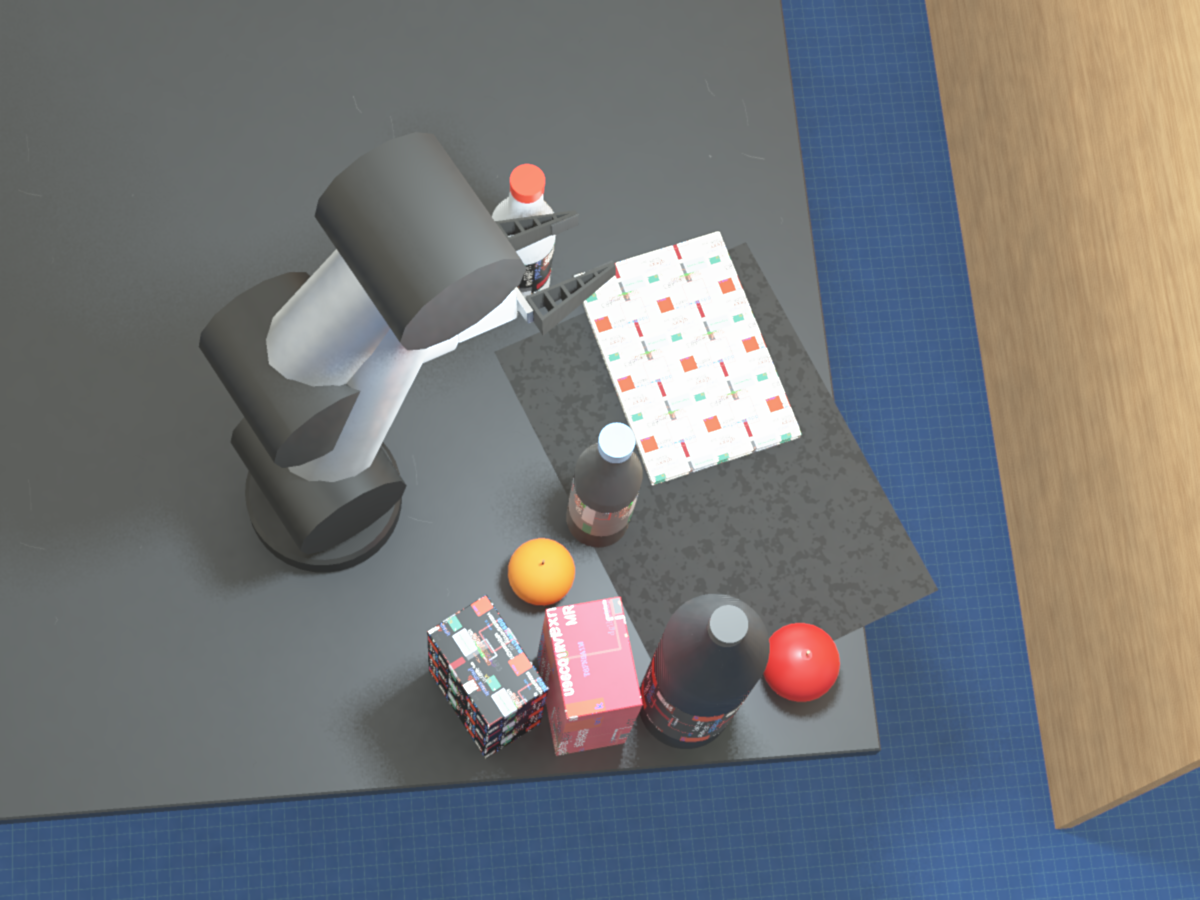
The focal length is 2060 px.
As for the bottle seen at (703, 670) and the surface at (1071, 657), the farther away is the surface at (1071, 657).
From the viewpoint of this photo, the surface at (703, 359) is 199 cm away.
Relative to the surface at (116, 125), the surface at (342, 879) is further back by 45 cm.
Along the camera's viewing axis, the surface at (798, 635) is 186 cm out.
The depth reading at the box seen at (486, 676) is 173 cm.
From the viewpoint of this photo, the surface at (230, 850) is 249 cm away.
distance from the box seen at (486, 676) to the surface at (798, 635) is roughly 31 cm
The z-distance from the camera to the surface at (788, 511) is 196 cm.
